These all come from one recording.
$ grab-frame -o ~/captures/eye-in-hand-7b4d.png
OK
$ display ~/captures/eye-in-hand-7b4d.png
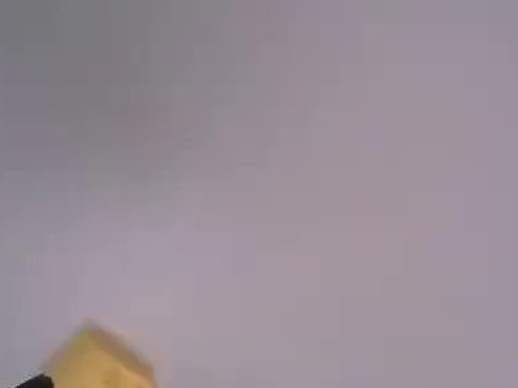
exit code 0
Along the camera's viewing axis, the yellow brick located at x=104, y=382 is 26 cm out.
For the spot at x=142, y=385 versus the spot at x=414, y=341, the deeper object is the spot at x=414, y=341.
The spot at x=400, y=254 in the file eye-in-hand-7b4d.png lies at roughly 32 cm from the camera.
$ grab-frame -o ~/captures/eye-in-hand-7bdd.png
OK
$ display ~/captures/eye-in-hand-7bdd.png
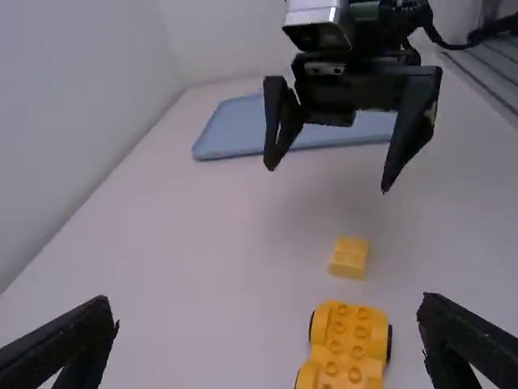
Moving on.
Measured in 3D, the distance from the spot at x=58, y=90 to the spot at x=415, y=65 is 54 cm.
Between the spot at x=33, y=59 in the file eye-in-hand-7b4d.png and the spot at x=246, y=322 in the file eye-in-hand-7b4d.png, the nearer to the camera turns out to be the spot at x=33, y=59 in the file eye-in-hand-7b4d.png.
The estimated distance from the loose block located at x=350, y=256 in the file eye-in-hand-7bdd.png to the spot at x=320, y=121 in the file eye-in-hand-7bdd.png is 13 cm.
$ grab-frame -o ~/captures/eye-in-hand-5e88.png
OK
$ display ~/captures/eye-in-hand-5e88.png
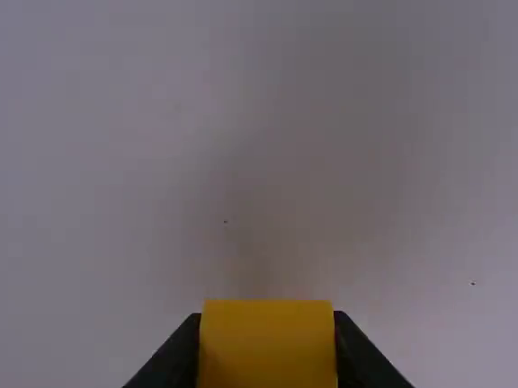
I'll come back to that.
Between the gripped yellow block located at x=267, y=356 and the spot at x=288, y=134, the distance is 6 cm.
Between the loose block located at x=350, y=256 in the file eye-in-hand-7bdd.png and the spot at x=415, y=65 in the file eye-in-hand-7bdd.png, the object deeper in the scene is the loose block located at x=350, y=256 in the file eye-in-hand-7bdd.png.
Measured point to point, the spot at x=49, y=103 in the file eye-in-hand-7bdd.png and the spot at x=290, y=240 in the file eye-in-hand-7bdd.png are 44 cm apart.
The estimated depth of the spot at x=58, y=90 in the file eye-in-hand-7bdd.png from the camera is 52 cm.
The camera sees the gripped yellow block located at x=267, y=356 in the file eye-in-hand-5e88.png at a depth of 8 cm.
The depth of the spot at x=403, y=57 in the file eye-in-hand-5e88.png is 9 cm.
